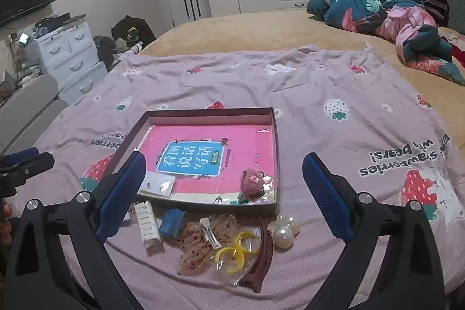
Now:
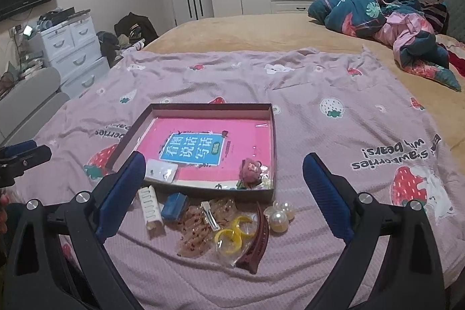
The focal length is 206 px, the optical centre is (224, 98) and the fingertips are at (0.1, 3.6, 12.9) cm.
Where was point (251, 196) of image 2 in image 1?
[253, 210]
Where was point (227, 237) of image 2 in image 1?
[228, 255]
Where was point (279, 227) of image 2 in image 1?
[284, 243]
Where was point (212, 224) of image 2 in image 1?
[212, 241]
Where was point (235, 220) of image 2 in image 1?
[237, 236]
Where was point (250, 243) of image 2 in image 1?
[253, 261]
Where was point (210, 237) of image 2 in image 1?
[210, 256]
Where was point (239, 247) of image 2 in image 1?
[241, 266]
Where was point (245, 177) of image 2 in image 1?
[247, 189]
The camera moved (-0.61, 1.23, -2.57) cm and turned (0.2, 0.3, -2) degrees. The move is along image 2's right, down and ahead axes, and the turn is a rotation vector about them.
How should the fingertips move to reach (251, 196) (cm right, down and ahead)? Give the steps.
Same point in image 1: (253, 210)
Lens distortion: too large to triangulate
Depth by eye ≈ 27.5 cm
Right of the camera ≈ 4.0 cm
Down from the camera ≈ 14.2 cm
Offset = (right, down, depth) - fingertips = (4.0, 14.2, 27.5) - (0.1, 3.6, 12.9) = (3.9, 10.6, 14.6) cm
Between the fingers? no
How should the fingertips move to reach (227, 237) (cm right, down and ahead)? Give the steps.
Same point in image 1: (228, 255)
Lens distortion: too large to triangulate
Depth by eye ≈ 22.0 cm
Right of the camera ≈ 0.4 cm
Down from the camera ≈ 17.7 cm
Offset = (right, down, depth) - fingertips = (0.4, 17.7, 22.0) - (0.1, 3.6, 12.9) = (0.3, 14.1, 9.1) cm
Between the fingers? no
